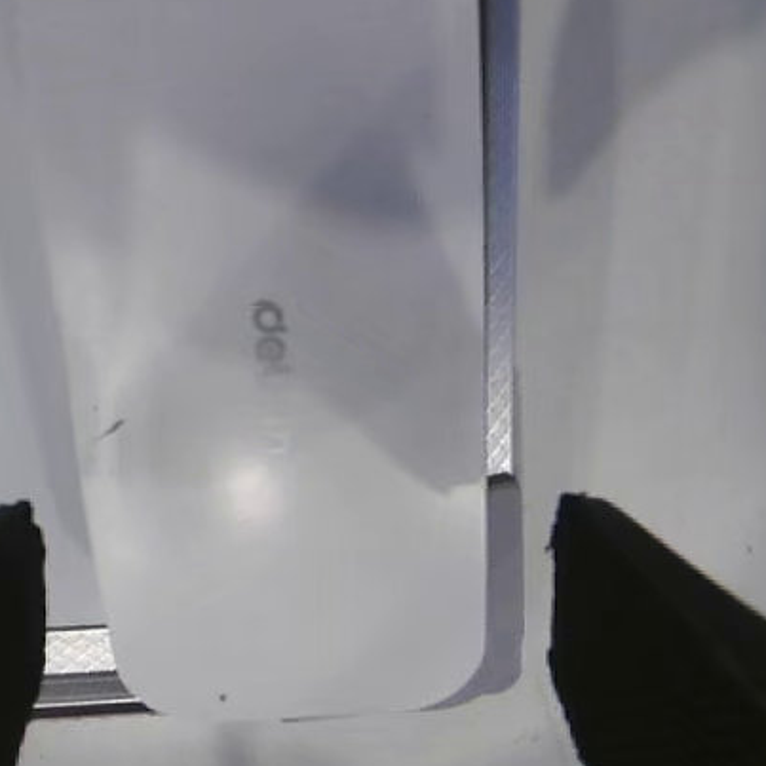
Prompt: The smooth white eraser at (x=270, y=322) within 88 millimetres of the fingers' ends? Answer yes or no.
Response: yes

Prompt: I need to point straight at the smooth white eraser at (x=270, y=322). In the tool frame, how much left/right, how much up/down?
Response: 3 millimetres to the left, 21 millimetres up

